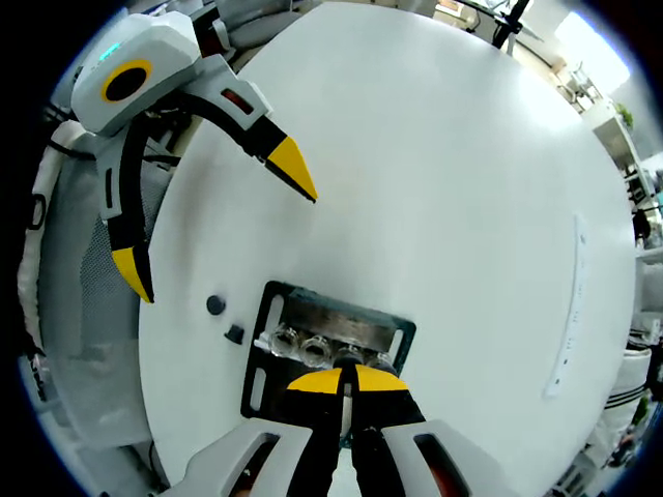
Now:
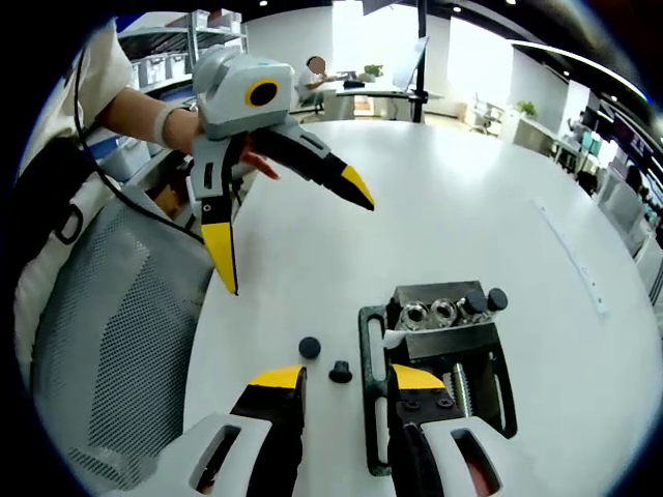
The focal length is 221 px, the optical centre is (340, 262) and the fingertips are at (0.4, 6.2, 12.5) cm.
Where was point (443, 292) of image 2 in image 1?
[340, 324]
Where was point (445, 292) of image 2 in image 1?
[342, 325]
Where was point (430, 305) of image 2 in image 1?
[303, 340]
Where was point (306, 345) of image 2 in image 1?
[213, 303]
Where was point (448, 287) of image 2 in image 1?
[351, 320]
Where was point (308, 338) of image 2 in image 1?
[215, 297]
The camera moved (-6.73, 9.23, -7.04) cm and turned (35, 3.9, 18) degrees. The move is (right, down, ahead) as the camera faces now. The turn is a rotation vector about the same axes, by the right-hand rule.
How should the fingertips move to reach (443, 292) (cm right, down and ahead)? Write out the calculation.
In image 1: (340, 324)
Lens distortion: small
Corrected for the turn = (340, 324) rotated by (-35, -3.9, -18) degrees = (379, 525)
Disparity in y = 525 - 292 = 233 px
Pixels from centre = 525 - 262 = 263 px
Depth = (focal length · move down - pixels from centre · move ahead) / disparity = (221 · 9.23 - 263 · (-7.04)) / 233 = (2039.83 - (-1851.52)) / 233 = 3891.35 / 233 = 16.7 cm
Right of the camera ≈ 8.5 cm
Down from the camera ≈ 2.5 cm
Offset = (right, down, depth) - fingertips = (8.5, 2.5, 16.7) - (0.4, 6.2, 12.5) = (8.1, -3.7, 4.2) cm
Between the fingers? no
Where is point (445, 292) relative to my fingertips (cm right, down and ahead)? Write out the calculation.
In image 1: (342, 325)
Lens distortion: small
Corrected for the turn = (342, 325) rotated by (-35, -3.9, -18) degrees = (382, 526)
Disparity in y = 526 - 292 = 234 px
Pixels from centre = 526 - 262 = 264 px
Depth = (focal length · move down - pixels from centre · move ahead) / disparity = (221 · 9.23 - 264 · (-7.04)) / 234 = (2039.83 - (-1858.56)) / 234 = 3898.39 / 234 = 16.7 cm
Right of the camera ≈ 8.7 cm
Down from the camera ≈ 2.5 cm
Offset = (right, down, depth) - fingertips = (8.7, 2.5, 16.7) - (0.4, 6.2, 12.5) = (8.3, -3.7, 4.2) cm
Between the fingers? no
